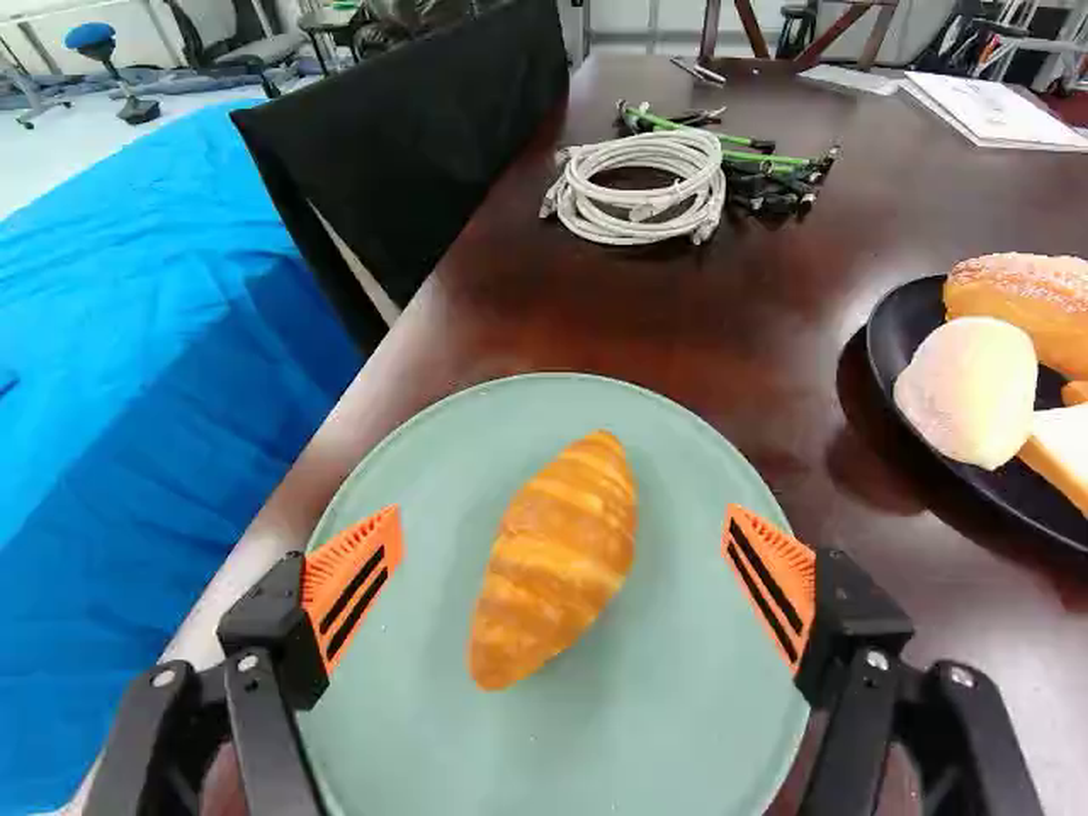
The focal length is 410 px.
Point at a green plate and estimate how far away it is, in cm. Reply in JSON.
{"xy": [560, 750], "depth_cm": 17.2}
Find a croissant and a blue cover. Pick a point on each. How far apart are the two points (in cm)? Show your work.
Croissant: pixel (556, 560), depth ≈ 18.2 cm
Blue cover: pixel (152, 442), depth ≈ 63.0 cm
Gap across the image ≈ 64.9 cm
Depth gap = 63.0 − 18.2 = 44.8 cm
Straight-line distance = √(gap across the image² + depth gap²) = √(64.9² + 44.8²) = 78.9 cm
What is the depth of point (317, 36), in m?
2.05
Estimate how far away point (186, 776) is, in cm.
9.2
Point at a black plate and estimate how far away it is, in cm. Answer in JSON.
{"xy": [918, 442], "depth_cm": 26.5}
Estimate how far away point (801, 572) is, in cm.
13.1
